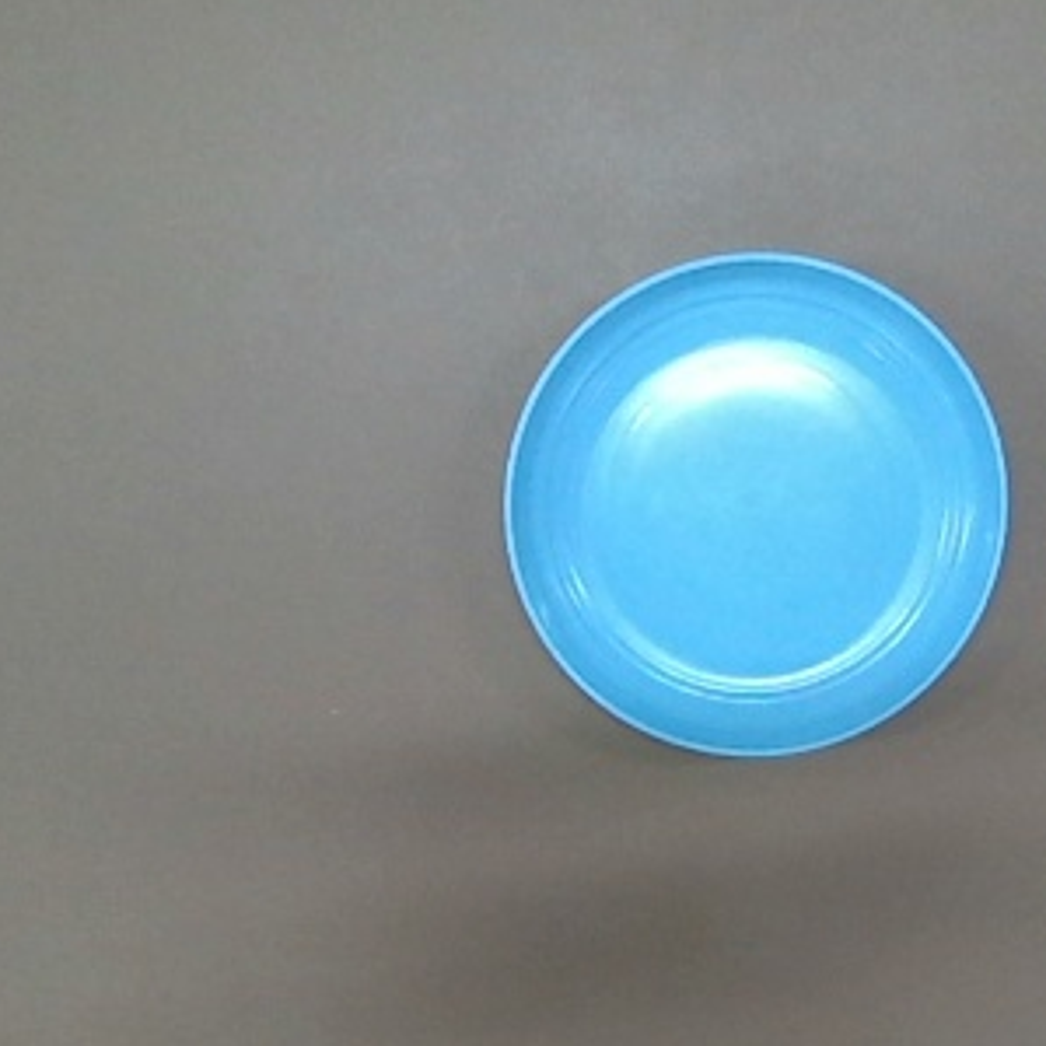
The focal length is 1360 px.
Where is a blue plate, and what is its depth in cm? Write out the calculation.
Position in the image: (757, 502)
Edges: (509, 505), (1005, 505)
Span in pixels = 1005 - 509 = 496 px
Actual span ≈ 19.5 cm
Distance from the camera = focal length · actual span / span in pixels = 1360 · 19.5 / 496 = 53.5 cm
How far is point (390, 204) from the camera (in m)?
0.533
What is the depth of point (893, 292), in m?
0.540
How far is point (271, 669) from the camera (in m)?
0.569
